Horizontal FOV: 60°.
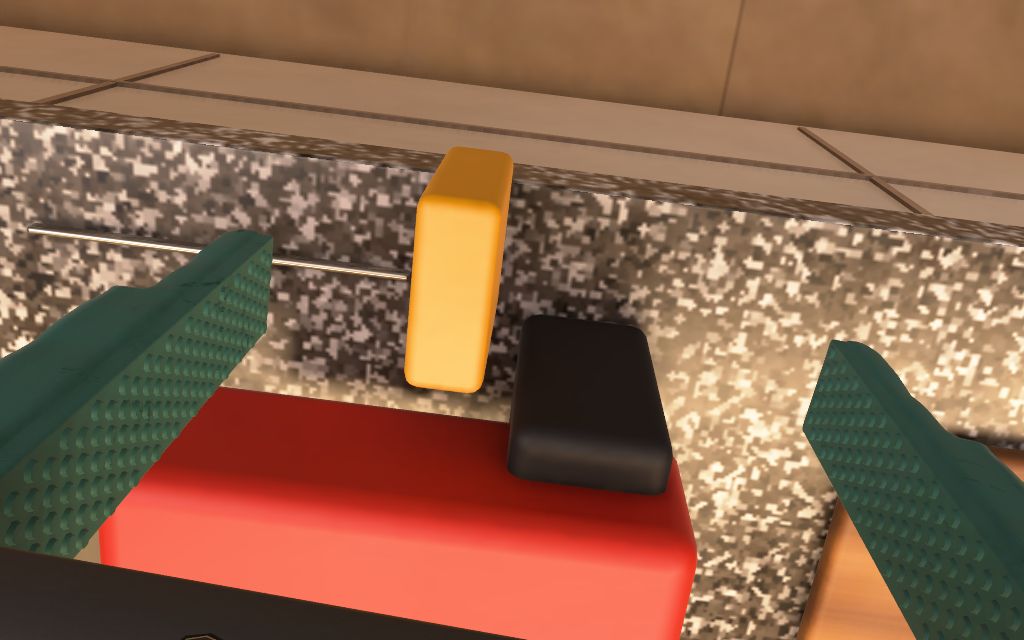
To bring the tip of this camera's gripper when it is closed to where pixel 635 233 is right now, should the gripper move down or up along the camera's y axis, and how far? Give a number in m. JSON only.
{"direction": "up", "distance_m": 0.043}

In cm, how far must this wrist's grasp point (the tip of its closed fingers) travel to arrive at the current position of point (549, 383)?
14.7

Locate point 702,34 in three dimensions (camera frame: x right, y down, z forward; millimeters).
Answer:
(262, -393, 1229)

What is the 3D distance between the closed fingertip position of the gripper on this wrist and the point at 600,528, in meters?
0.12

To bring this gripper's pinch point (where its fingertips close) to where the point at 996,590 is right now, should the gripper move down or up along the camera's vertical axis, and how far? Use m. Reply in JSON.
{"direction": "down", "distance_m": 0.034}

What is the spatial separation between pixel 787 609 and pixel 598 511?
0.757 ft

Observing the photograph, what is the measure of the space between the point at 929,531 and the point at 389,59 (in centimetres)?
121.1

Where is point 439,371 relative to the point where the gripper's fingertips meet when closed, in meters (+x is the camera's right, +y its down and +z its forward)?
(-0.033, 0.014, 0.100)

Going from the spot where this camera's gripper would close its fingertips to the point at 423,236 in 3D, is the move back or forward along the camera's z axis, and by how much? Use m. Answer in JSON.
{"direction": "forward", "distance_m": 0.083}

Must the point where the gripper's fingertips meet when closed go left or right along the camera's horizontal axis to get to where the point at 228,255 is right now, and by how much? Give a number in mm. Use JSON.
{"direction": "left", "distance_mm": 66}

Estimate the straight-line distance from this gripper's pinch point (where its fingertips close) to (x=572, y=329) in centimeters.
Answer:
20.1

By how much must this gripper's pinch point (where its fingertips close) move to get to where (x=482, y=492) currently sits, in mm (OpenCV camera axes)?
(-18, 57, 104)

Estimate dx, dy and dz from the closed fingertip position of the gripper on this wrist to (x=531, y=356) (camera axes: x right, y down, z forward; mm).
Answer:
(1, 12, 168)

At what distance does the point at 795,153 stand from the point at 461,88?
447 millimetres

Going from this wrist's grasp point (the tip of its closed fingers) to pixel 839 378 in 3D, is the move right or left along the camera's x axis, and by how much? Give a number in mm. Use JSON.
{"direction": "right", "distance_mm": 64}

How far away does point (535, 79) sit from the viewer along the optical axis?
126.2cm

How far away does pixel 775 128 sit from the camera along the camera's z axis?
119.8 centimetres

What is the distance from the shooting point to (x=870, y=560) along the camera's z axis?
449 mm

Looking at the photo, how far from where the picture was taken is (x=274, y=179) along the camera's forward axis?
40.9cm

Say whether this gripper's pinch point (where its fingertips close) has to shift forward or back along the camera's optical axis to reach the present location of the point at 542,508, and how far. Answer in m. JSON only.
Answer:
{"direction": "forward", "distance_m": 0.099}
